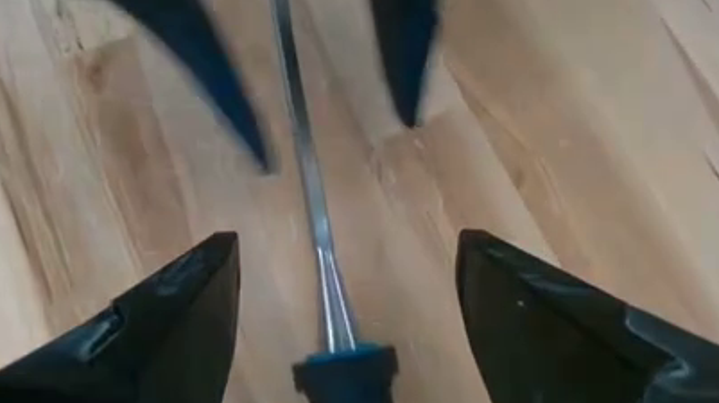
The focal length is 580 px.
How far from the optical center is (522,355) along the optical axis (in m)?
0.09

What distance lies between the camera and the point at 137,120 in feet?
0.68

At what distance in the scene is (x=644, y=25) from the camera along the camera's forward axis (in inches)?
9.30

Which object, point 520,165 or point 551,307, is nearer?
point 551,307

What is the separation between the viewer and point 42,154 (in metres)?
0.20

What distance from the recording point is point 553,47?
0.755 feet

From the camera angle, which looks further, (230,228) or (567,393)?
(230,228)

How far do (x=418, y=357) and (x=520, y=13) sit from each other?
0.447ft

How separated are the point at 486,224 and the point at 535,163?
0.03 metres

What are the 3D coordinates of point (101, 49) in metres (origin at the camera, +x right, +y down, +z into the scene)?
(-0.099, -0.058, 0.210)

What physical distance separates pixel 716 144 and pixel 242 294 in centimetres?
18.2

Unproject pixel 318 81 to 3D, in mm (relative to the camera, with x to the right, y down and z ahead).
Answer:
(-16, -45, 217)

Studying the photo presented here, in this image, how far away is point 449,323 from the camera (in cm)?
20.5

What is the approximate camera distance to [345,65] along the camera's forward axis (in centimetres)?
21.9

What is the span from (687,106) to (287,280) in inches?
6.42

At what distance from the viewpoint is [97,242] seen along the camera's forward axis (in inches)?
7.72

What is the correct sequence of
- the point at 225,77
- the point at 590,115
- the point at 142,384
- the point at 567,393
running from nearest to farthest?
the point at 142,384 < the point at 567,393 < the point at 225,77 < the point at 590,115

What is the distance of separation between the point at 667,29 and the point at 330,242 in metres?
0.16

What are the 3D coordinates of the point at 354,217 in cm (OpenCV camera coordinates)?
(-0.2, 0.5, 20.8)

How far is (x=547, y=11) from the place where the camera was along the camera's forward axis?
233 mm

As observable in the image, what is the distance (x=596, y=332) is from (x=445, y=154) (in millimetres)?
147

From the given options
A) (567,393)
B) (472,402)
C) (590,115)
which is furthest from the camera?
(590,115)
